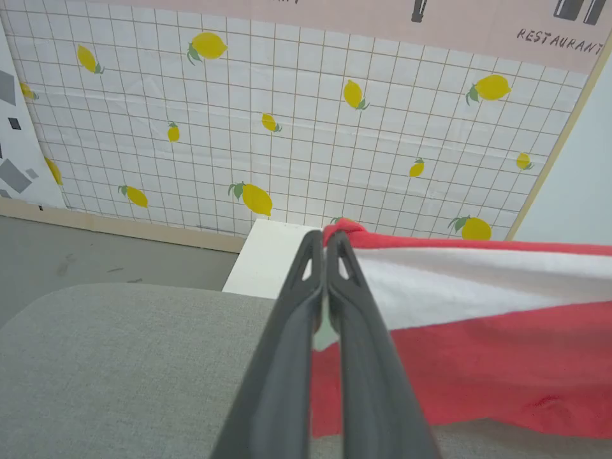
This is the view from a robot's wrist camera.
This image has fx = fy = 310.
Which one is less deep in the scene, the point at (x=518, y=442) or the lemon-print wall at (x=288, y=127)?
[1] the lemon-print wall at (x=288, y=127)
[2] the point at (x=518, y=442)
[2]
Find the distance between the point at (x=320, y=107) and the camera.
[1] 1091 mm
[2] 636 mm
[2]
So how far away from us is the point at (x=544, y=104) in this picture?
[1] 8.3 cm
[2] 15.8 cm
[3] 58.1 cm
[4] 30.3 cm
[3]
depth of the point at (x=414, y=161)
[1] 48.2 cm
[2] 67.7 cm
[2]
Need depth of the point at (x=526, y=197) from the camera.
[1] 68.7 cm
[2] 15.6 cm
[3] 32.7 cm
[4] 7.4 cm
[1]
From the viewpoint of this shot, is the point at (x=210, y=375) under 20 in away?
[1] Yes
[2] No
[1]
